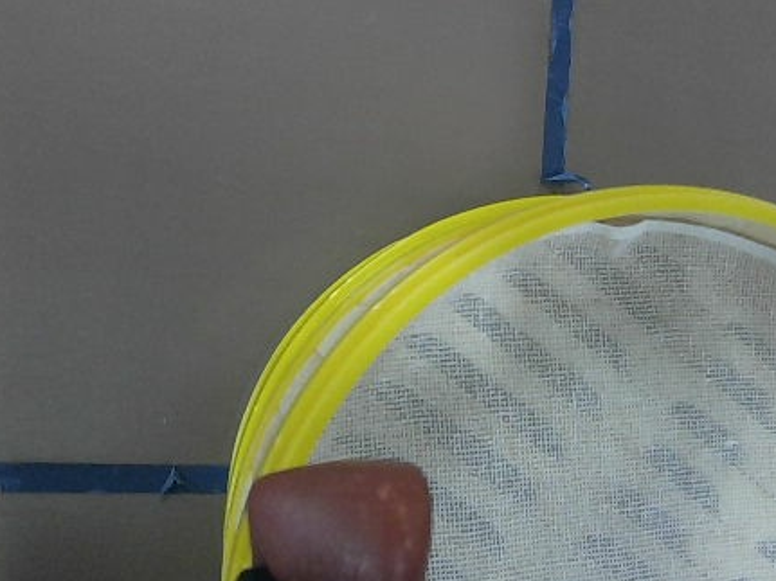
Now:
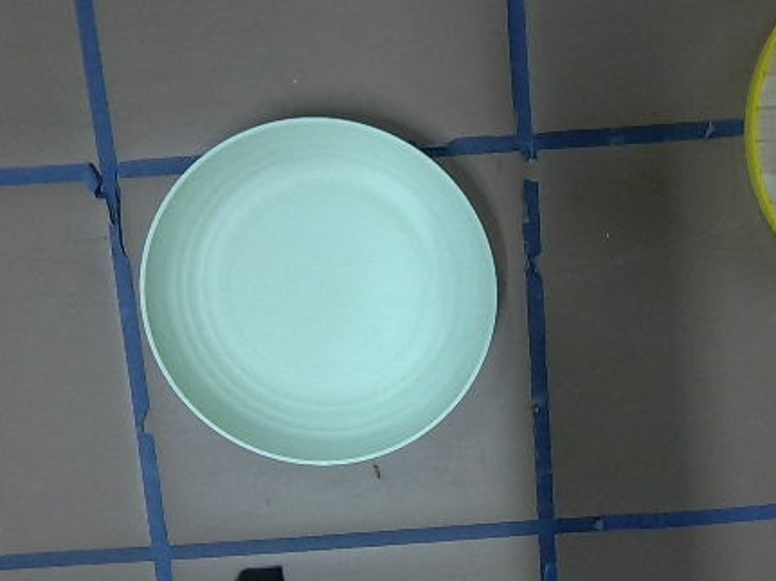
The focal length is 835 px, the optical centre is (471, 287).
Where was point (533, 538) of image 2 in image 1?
out of view
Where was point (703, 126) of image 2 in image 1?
[161, 473]
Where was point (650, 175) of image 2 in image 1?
[61, 548]
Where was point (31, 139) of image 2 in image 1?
out of view
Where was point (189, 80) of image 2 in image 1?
out of view
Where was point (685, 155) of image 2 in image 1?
[126, 518]
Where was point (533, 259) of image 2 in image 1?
out of view
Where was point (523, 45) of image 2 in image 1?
out of view
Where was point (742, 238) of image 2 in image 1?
out of view
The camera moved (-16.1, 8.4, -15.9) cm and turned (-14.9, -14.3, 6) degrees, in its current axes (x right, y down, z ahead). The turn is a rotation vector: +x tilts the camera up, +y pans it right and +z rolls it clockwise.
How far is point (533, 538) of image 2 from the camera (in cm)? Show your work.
Same point in image 1: out of view, so can't triangulate
Estimated depth ≈ 52.4 cm
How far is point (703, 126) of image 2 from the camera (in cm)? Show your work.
Same point in image 1: (161, 473)
Lens distortion: small
With the camera's turn undone = (161, 473) rotated by (14.9, 14.3, -6) degrees = (396, 266)
Shift in x = 396 - 703 = -307 px
Pixels from centre = 396 - 471 = -75 px
Depth = (focal length · move right - pixels from centre · move ahead) / shift = (835 · (-16.1) - (-75) · (-15.9)) / (-307) = (-13443.5 - 1192.5) / (-307) = -14636 / (-307) = 47.7 cm
